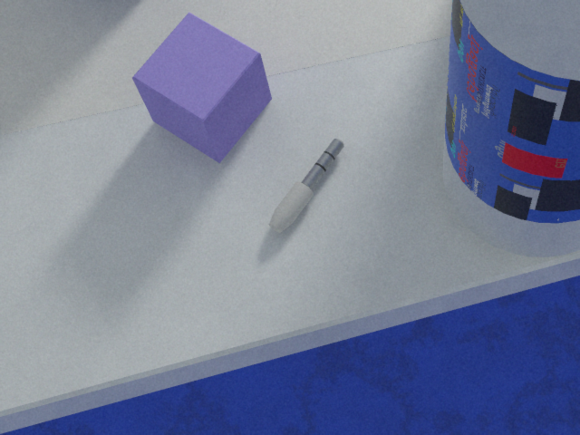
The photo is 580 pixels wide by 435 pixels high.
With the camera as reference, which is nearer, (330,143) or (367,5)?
(330,143)

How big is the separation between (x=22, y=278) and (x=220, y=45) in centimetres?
14.7

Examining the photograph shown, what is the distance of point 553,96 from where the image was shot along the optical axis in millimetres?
331

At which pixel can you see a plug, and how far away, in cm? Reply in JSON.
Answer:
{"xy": [304, 189], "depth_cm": 47.5}

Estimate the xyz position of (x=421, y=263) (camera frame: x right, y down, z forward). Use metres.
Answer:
(0.061, 0.021, 0.465)

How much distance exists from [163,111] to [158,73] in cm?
2.2

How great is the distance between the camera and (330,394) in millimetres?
1336

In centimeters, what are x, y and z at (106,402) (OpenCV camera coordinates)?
(-8.8, 8.9, 48.1)

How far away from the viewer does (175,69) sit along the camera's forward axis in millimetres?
470

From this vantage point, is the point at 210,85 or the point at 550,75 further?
the point at 210,85

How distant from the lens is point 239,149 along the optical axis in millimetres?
499

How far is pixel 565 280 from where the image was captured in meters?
1.361

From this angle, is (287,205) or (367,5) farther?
(367,5)

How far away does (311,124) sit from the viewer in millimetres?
500

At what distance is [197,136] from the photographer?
0.483 metres

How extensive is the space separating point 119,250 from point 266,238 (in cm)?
7.2

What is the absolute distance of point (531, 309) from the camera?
135.1 cm

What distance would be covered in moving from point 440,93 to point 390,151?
41 millimetres
